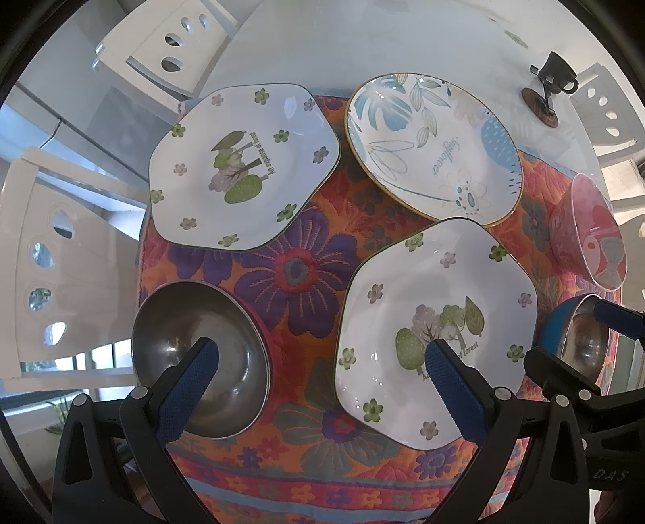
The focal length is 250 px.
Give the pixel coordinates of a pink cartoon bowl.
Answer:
(593,233)

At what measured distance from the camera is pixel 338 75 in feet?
0.801

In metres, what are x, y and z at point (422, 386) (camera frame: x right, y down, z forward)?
(0.092, 0.107, 0.196)

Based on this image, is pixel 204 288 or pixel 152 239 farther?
pixel 152 239

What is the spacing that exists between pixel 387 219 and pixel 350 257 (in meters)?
0.052

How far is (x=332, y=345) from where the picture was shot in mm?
217

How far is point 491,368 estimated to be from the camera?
0.193 m

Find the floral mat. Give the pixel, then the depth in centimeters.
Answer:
(306, 274), 22.5 centimeters

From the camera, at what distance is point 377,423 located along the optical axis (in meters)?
0.179

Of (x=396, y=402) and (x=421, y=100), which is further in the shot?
(x=421, y=100)

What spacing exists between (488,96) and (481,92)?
1.2 cm

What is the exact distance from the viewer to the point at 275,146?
226 millimetres

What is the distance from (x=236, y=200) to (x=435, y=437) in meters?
0.297

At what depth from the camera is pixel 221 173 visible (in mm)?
224

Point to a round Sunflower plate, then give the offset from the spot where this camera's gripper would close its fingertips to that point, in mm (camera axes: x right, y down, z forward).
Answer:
(433, 146), offset (120, -166, 91)

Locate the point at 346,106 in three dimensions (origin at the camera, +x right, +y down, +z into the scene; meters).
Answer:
(0.026, -0.175, 0.222)

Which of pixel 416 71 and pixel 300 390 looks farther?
pixel 416 71

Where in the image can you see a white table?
[363,44]

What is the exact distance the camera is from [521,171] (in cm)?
20.9

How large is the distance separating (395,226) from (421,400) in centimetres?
16.7

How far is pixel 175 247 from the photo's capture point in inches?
8.95
